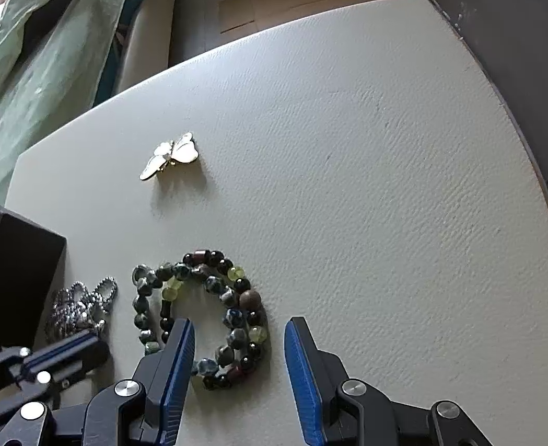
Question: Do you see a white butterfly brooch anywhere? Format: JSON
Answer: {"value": true}

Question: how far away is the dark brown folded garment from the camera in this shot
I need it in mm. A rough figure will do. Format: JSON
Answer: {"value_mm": null}

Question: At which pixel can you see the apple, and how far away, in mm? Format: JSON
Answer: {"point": null, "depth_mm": null}

